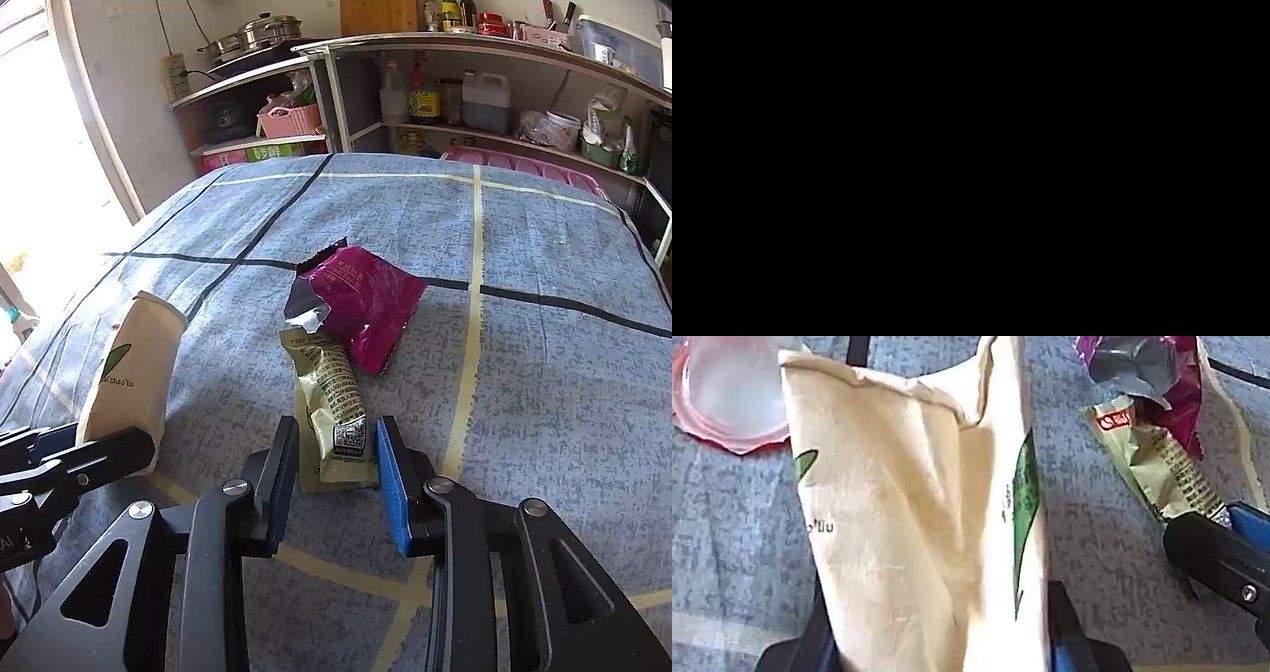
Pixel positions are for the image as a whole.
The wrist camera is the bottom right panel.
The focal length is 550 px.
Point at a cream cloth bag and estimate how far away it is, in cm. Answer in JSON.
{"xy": [929, 501], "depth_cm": 10.6}
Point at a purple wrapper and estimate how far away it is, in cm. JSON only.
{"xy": [1152, 349], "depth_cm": 17.0}
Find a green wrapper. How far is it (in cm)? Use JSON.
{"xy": [1161, 466], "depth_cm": 17.1}
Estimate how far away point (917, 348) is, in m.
0.178
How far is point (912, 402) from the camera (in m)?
0.111
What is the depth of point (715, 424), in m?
0.137
